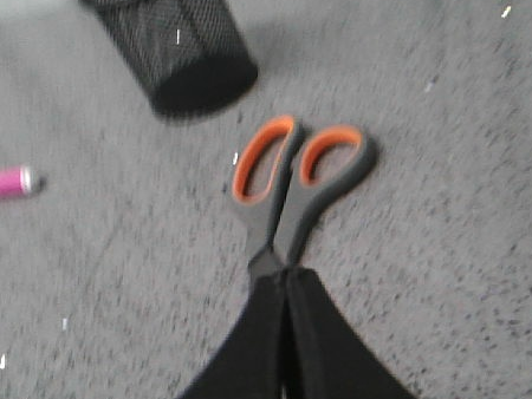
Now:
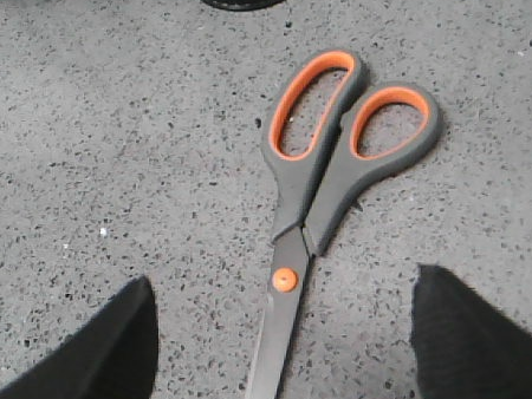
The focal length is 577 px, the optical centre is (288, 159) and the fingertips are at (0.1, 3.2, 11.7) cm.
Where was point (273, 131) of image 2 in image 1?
[236, 188]
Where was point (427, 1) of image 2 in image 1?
[347, 75]
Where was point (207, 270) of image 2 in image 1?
[194, 308]
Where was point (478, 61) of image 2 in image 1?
[395, 102]
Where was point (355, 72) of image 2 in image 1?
[294, 129]
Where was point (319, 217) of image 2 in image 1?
[284, 236]
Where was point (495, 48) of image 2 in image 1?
[407, 91]
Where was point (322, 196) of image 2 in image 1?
[284, 221]
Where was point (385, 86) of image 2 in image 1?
[322, 133]
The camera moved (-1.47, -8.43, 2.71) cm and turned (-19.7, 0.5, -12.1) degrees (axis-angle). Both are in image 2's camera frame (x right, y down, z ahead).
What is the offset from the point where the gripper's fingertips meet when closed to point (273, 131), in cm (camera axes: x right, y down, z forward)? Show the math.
In image 1: (236, 188)
Lens distortion: small
Corrected for the turn = (236, 188) rotated by (19.7, -0.5, 12.1) degrees = (245, -27)
Parallax in y = -27 - 131 = -158 px
Pixels from centre = -27 - 159 = -186 px
Depth = (focal length * move down - pixels from centre * move ahead) / parallax = (577 * (-8.43) - (-186) * 2.71) / (-158) = (-4864.11 - (-504.06)) / (-158) = -4360.05 / (-158) = 27.6 cm
Right of the camera = (x - centre x) * depth / focal length = (273 - 288) * 27.6 / 577 = -0.7 cm
Down from the camera = (y - centre y) * depth / focal length = (131 - 159) * 27.6 / 577 = -1.3 cm
Offset = (right, down, depth) - fingertips = (-0.7, -1.3, 27.6) - (0.1, 3.2, 11.7) = (-0.8, -4.5, 15.9) cm
Between the fingers? no
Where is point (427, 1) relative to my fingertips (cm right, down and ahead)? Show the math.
In image 1: (347, 75)
Lens distortion: small
Corrected for the turn = (347, 75) rotated by (19.7, -0.5, 12.1) degrees = (389, -129)
Parallax in y = -129 - 1 = -130 px
Pixels from centre = -129 - 159 = -288 px
Depth = (focal length * move down - pixels from centre * move ahead) / parallax = (577 * (-8.43) - (-288) * 2.71) / (-130) = (-4864.11 - (-780.48)) / (-130) = -4083.63 / (-130) = 31.4 cm
Right of the camera = (x - centre x) * depth / focal length = (427 - 288) * 31.4 / 577 = 7.6 cm
Down from the camera = (y - centre y) * depth / focal length = (1 - 159) * 31.4 / 577 = -8.6 cm
Offset = (right, down, depth) - fingertips = (7.6, -8.6, 31.4) - (0.1, 3.2, 11.7) = (7.5, -11.8, 19.7) cm
Between the fingers? no
